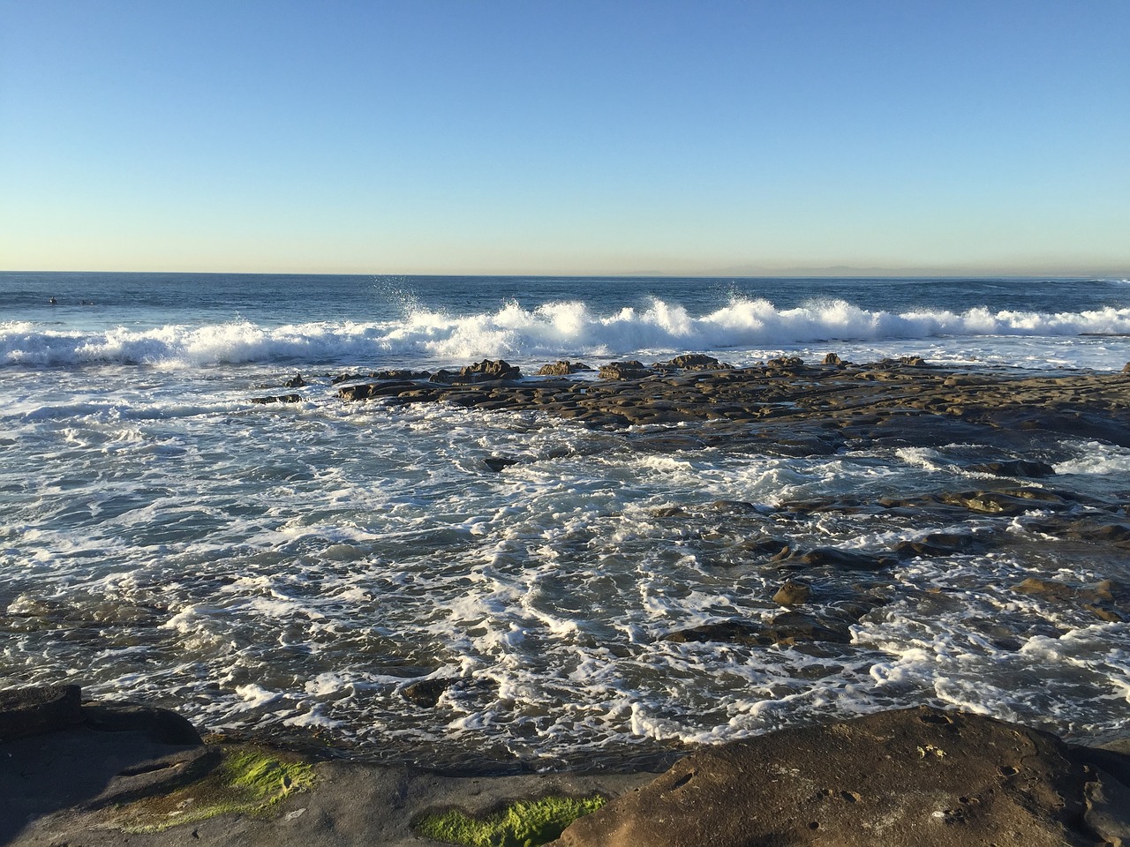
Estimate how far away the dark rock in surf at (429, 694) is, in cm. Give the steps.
Edge pixels: (402, 689), (456, 681)
Real span ≈ 36.6 cm
Span in pixels = √((456 - 402)² + (689 - 681)²) = 55 px
Focal length ≈ 790 px
Distance from the camera = focal length · real span / span in pixels = 790 · 36.6 / 55 = 525.7 cm
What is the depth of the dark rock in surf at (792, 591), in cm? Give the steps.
Edge pixels: (774, 594), (811, 593)
Real span ≈ 32.1 cm
Span in pixels = √((811 - 774)² + (594 - 593)²) = 37 px
Distance from the camera = focal length · real span / span in pixels = 790 · 32.1 / 37 = 685.4 cm
